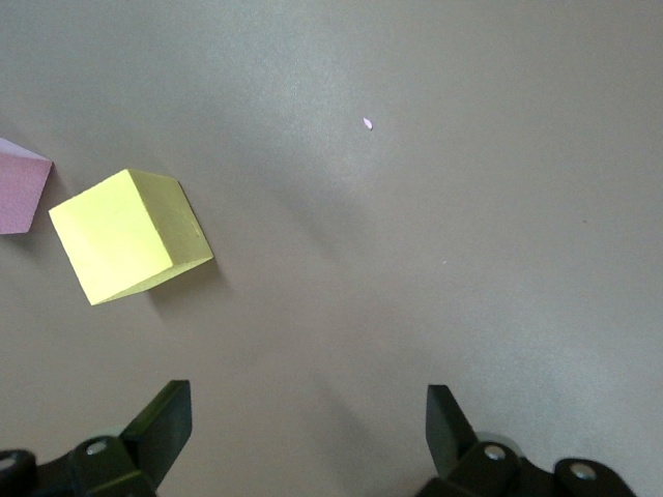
Q: Seen from the wrist camera, should the robot steer its gripper left or right to approach the yellow block located at (130, 233)?
Options: left | right
A: left
Q: If the bright pink block located at (24, 170) were shoved to the left across the picture, would it head toward the middle or the edge?
Options: the middle | the edge
A: the edge
Q: Which of the two gets the larger horizontal pixel coordinate, the bright pink block located at (24, 170) or the yellow block located at (130, 233)?
Options: the yellow block | the bright pink block
A: the yellow block
